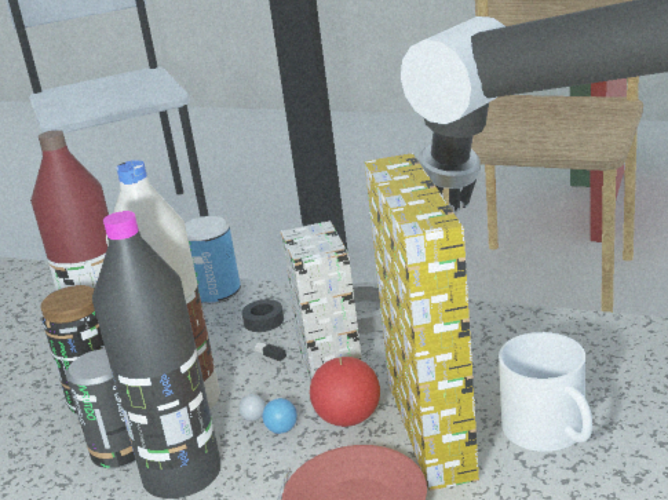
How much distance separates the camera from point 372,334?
1.244m

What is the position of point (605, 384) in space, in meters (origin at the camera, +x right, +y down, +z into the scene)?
(0.317, 0.158, 1.085)

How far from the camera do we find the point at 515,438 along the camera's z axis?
1008mm

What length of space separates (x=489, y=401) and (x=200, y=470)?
0.338 m

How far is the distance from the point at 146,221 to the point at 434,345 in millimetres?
350

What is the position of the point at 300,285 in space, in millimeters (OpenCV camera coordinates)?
(-38, 41, 1083)

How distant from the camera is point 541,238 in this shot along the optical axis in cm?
272.8

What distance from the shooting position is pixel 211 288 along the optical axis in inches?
53.20

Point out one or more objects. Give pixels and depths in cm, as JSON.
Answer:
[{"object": "ball", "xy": [280, 415], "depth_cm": 105.6}, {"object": "bottle", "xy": [154, 364], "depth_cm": 92.6}, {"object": "can", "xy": [214, 259], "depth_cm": 133.3}]

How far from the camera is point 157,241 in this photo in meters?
1.023

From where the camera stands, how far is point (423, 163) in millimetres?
1153

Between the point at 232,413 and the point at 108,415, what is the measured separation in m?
0.160

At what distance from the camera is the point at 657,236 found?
2.660m

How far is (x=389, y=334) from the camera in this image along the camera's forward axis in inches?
41.40

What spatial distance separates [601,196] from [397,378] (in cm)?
171.5
